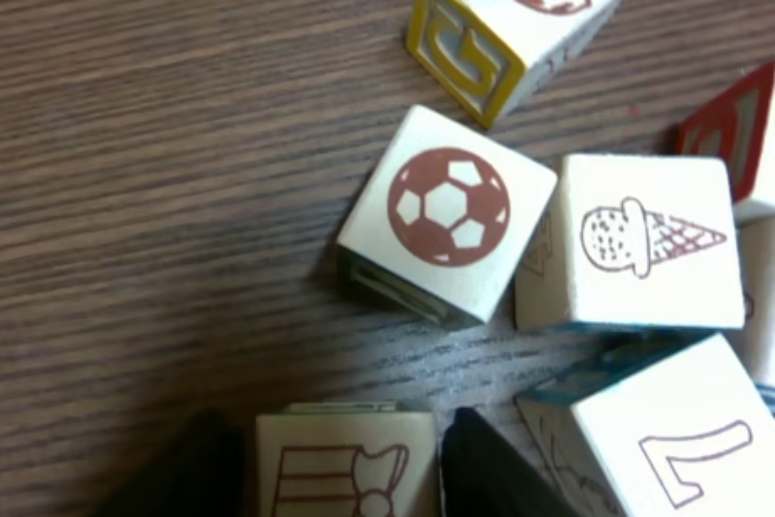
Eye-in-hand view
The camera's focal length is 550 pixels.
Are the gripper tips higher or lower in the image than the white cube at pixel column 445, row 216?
The gripper tips are lower in the image.
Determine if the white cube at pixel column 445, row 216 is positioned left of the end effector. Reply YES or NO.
NO
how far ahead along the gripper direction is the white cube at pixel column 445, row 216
1.7 cm more.
